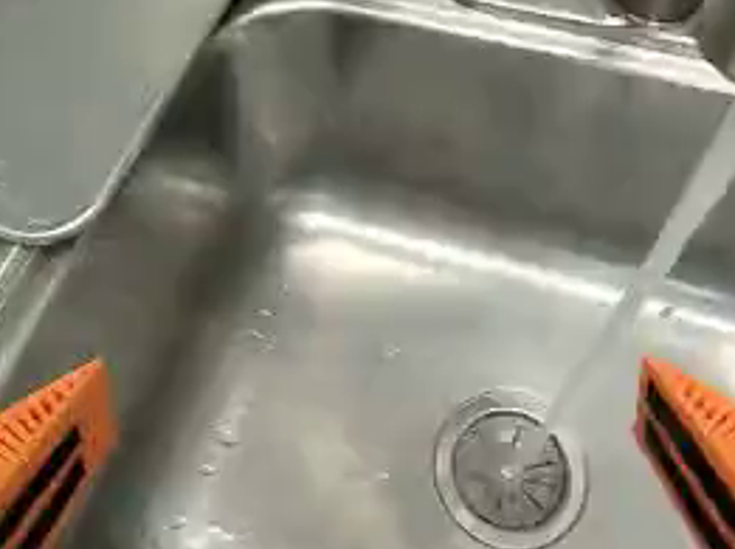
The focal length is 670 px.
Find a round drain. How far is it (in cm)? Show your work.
Pixel: (508, 474)
Opposite edges: (450, 515), (559, 435)
Apparent size = √((559 − 450)² + (515 − 435)²) = 135 px
True size ≈ 10.1 cm
Distance from the camera = focal length × true size ÷ apparent size = 670 × 10.1 ÷ 135 = 50.1 cm
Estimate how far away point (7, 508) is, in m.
0.132
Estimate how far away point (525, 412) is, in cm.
51.6
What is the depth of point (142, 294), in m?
0.421
